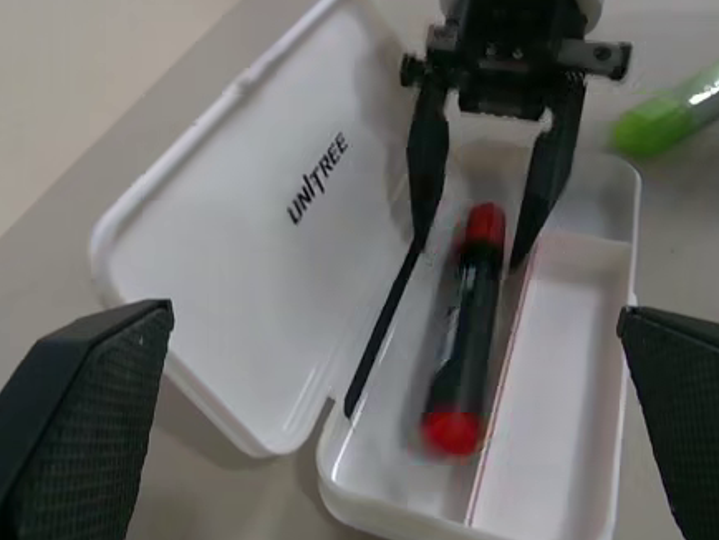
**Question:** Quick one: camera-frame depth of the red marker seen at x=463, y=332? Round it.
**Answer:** Depth: 9 inches.

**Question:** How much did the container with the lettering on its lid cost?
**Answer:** The price of the container cannot be determined from the photo.

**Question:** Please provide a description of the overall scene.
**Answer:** An open white case with a divided interior lies on a pale surface, and a black marker-like object with red ends rests in one of its compartments. A black two-fingered gripper reaches in from the top of the picture, while dark textured gripper pads are visible at the left and right edges. A bright green object lies near the upper right edge.

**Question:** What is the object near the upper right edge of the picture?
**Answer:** It appears to be a bright green marker, only partly in view.

